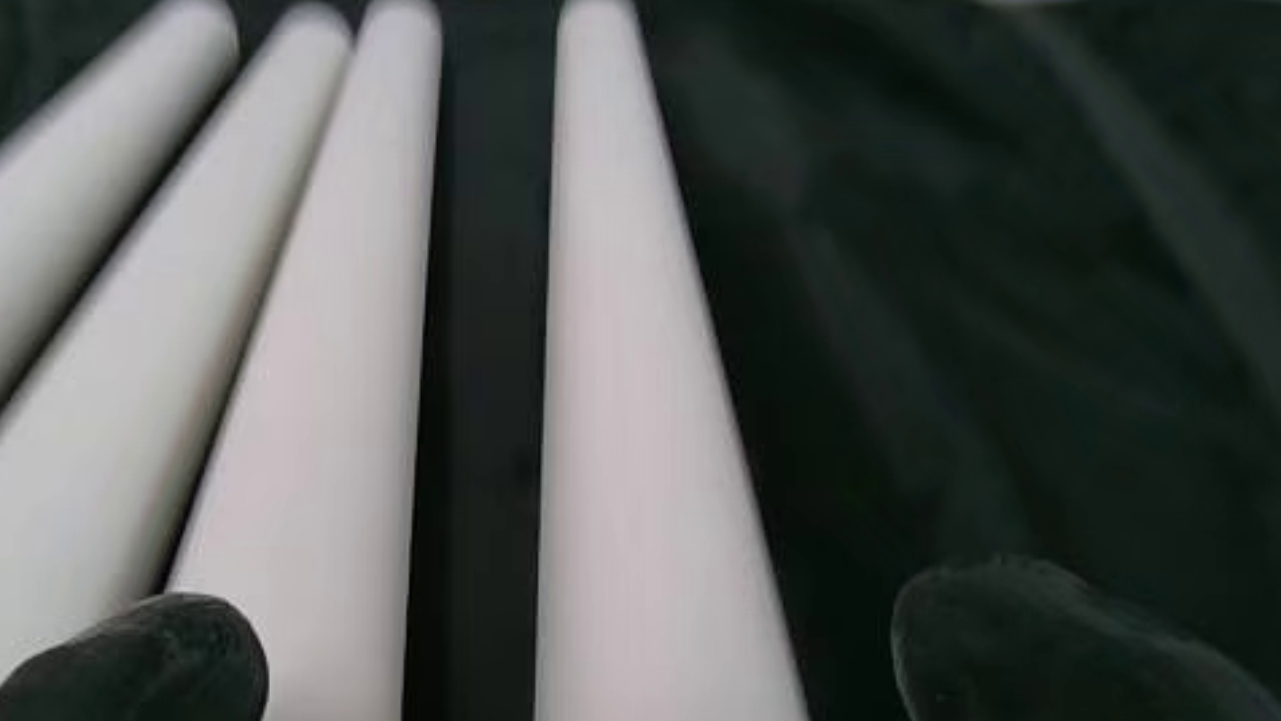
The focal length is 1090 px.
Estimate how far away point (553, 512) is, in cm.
17.3
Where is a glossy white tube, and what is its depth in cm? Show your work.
Pixel: (326, 585)
Endpoints: (172, 578), (403, 592)
Span in the image = sqrt((403 - 172)**2 + (592 - 578)**2) = 231 px
True span ~ 3.3 cm
Distance = focal length * true span / span in the image = 1090 * 3.3 / 231 = 15.6 cm
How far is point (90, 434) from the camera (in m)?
0.176
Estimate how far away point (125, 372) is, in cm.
19.0
